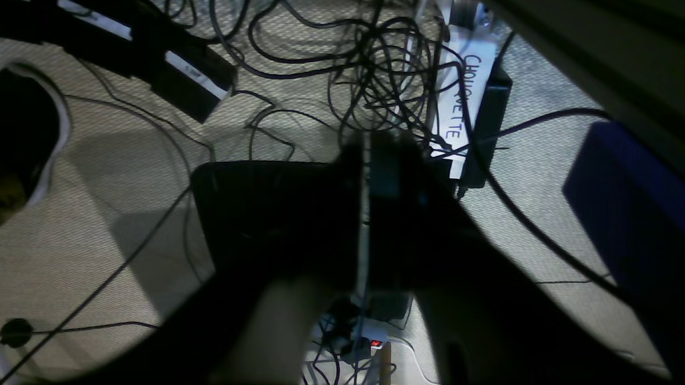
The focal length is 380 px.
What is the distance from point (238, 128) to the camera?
56.2cm

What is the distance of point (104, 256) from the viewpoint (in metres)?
0.74

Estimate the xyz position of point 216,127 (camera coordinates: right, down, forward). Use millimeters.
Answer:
(-180, -94, 566)

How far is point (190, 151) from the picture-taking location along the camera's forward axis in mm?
594

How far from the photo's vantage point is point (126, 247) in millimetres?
721

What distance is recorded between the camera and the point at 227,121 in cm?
55.8

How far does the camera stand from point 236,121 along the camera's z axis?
1.825 feet

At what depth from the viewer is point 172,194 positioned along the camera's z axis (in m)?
0.65

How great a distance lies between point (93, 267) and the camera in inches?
29.80

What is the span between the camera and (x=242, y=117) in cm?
55.1

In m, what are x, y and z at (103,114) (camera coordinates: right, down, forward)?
(-0.344, -0.113, 0.580)
